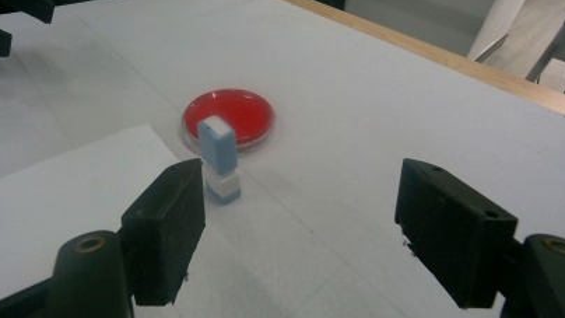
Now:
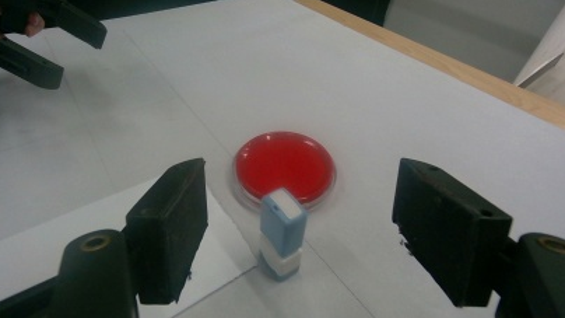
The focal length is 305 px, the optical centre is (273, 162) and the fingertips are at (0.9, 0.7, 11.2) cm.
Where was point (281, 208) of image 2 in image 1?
[212, 128]
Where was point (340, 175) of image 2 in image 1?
[280, 122]
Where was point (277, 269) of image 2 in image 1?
[219, 191]
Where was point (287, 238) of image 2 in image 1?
[220, 155]
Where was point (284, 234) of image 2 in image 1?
[216, 151]
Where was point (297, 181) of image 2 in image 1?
[239, 126]
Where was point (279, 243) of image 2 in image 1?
[214, 161]
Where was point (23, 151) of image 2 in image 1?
out of view
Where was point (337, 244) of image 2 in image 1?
[276, 174]
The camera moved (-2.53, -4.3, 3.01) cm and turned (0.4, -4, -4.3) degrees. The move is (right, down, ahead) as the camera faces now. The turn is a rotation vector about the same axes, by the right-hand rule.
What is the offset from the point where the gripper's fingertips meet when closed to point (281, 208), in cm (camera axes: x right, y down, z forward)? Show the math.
Match in image 1: (212, 128)
Lens distortion: small
Without the rotation = (212, 128) rotated by (-0.4, 4, 4.3) degrees = (236, 127)
Shift in y = 127 − 208 = -81 px
Pixels from centre = 127 − 162 = -35 px
Depth = (focal length × move down − pixels from centre × move ahead) ÷ shift = (305 × (-4.3) − (-35) × 3.01) ÷ (-81) = (-1311.5 − (-105.35)) ÷ (-81) = -1206.15 ÷ (-81) = 14.9 cm
Right of the camera = (x − centre x) × depth ÷ focal length = (281 − 273) × 14.9 ÷ 305 = 0.4 cm
Down from the camera = (y − centre y) × depth ÷ focal length = (208 − 162) × 14.9 ÷ 305 = 2.2 cm
Offset = (right, down, depth) − fingertips = (0.4, 2.2, 14.9) − (0.9, 0.7, 11.2) = (-0.5, 1.5, 3.7) cm
Would closing now pinch that exact spot? no
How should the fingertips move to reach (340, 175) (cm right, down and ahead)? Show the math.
Match in image 1: (280, 122)
Lens distortion: small
Without the rotation = (280, 122) rotated by (-0.4, 4, 4.3) degrees = (304, 125)
Shift in y = 125 − 175 = -50 px
Pixels from centre = 125 − 162 = -37 px
Depth = (focal length × move down − pixels from centre × move ahead) ÷ shift = (305 × (-4.3) − (-37) × 3.01) ÷ (-50) = (-1311.5 − (-111.37)) ÷ (-50) = -1200.13 ÷ (-50) = 24.0 cm
Right of the camera = (x − centre x) × depth ÷ focal length = (340 − 273) × 24.0 ÷ 305 = 5.3 cm
Down from the camera = (y − centre y) × depth ÷ focal length = (175 − 162) × 24.0 ÷ 305 = 1.0 cm
Offset = (right, down, depth) − fingertips = (5.3, 1.0, 24.0) − (0.9, 0.7, 11.2) = (4.4, 0.3, 12.8) cm
Would closing now pinch that exact spot? no
